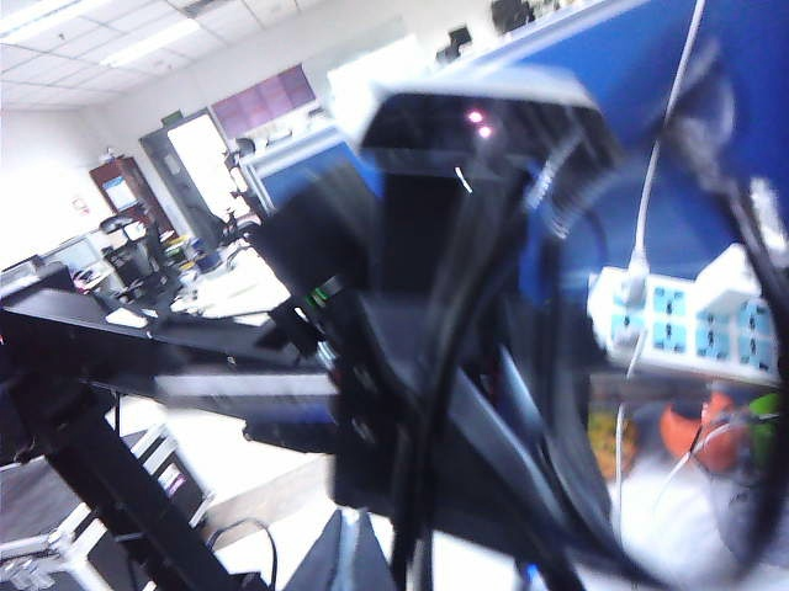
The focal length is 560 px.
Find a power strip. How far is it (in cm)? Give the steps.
Position in the image: (688, 339)
Endpoints: (677, 372), (692, 282)
Span in the image = √((692 − 677)² + (372 − 282)²) = 91 px
Actual span ≈ 9.9 cm
Distance from the camera = focal length × actual span ÷ span in the image = 560 × 9.9 ÷ 91 = 60.9 cm
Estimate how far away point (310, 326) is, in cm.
26.7
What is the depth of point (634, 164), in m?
0.580
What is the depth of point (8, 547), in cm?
181.3
